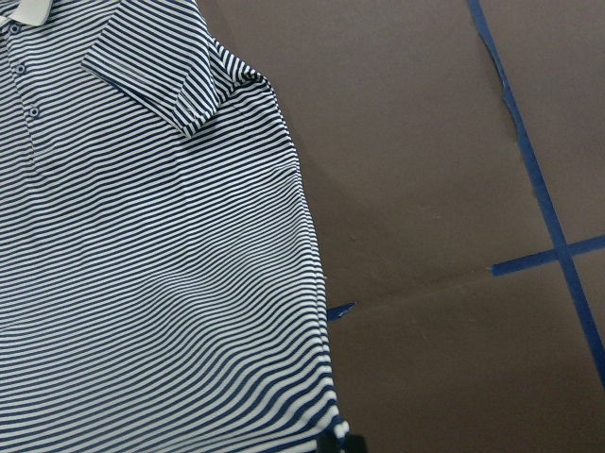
(1) How far is the spot at pixel (45, 244) from me, looking through this camera? Answer in a sentence.
Solution: The spot at pixel (45, 244) is at a depth of 403 millimetres.
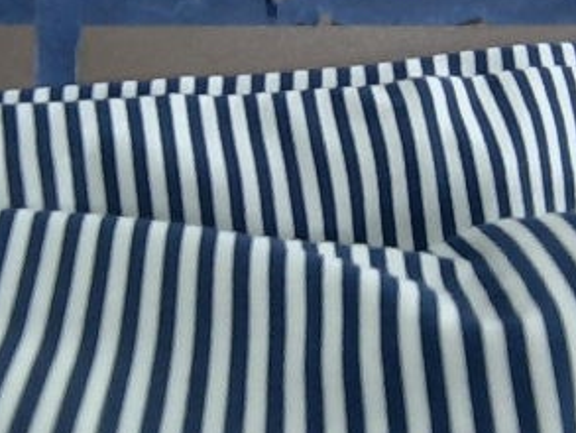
(2) How far is the spot at pixel (559, 30) from me, looking through this camera? Answer in a sentence.
Solution: The spot at pixel (559, 30) is at a depth of 221 millimetres.
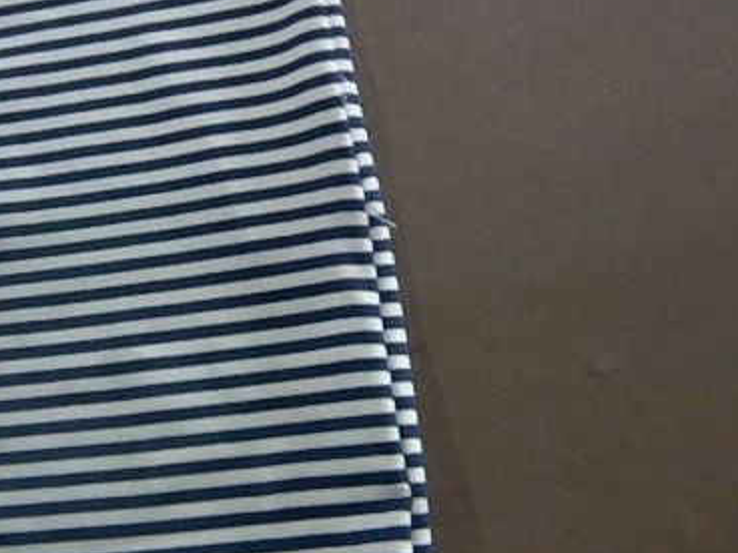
(3) How far is the spot at pixel (542, 471) from me, looking through this camera? Answer in a sentence.
Solution: The spot at pixel (542, 471) is at a depth of 214 millimetres.
